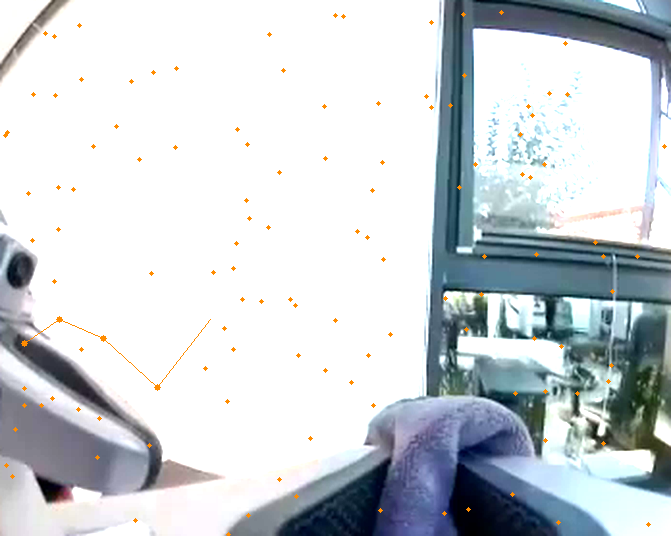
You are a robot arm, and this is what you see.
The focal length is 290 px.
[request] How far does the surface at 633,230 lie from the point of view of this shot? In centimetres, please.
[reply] approx. 48.0 centimetres
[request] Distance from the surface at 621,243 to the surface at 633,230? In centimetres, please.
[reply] approx. 12.9 centimetres
